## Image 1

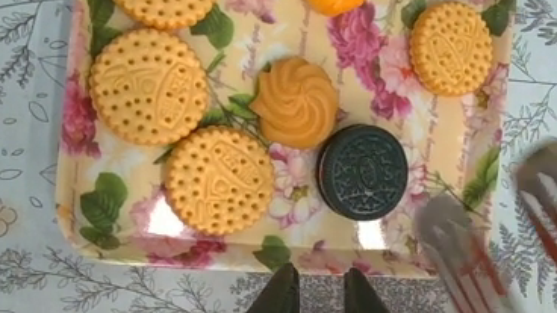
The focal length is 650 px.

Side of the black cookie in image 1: right.
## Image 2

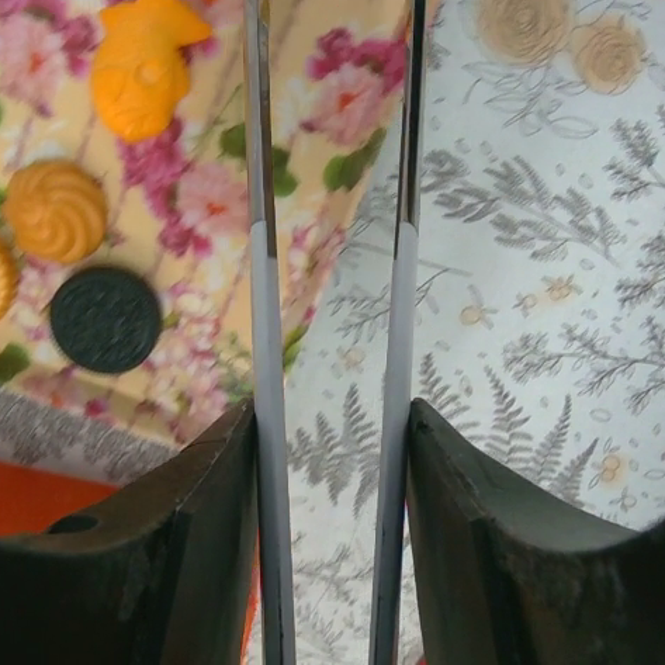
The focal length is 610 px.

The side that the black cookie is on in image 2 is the left.
